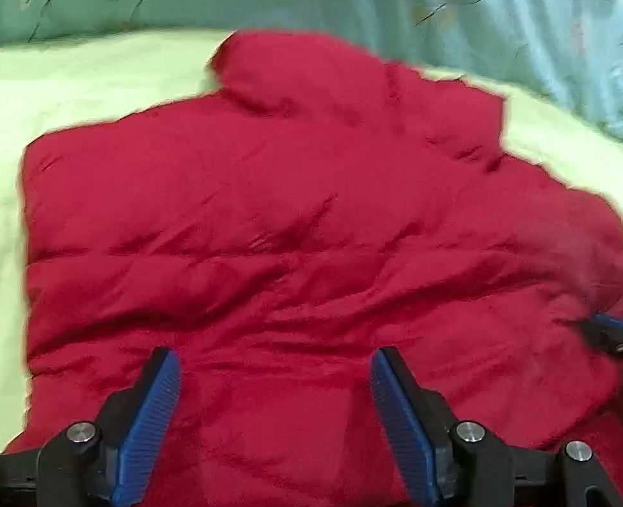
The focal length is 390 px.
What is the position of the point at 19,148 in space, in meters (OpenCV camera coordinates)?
(-0.196, -0.072, 0.205)

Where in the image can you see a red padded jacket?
[293,230]

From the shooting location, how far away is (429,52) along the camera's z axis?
39.1cm

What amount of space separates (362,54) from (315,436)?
0.264 m

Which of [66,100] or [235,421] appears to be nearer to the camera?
[235,421]

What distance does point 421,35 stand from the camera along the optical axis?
0.371 meters

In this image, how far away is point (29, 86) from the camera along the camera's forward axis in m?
0.234

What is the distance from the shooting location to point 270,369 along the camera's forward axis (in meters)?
0.137

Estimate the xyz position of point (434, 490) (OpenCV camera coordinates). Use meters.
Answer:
(0.025, 0.046, 0.064)

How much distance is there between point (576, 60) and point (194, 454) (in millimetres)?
681

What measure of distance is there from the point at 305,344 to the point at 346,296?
0.026 m

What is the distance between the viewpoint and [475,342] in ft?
0.507

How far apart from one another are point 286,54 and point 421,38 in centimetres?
21.5

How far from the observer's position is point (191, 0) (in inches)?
11.80

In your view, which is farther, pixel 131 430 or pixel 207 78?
pixel 207 78

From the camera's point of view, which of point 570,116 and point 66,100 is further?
point 570,116

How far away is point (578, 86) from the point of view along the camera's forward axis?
1.607 feet

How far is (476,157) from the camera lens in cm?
27.1
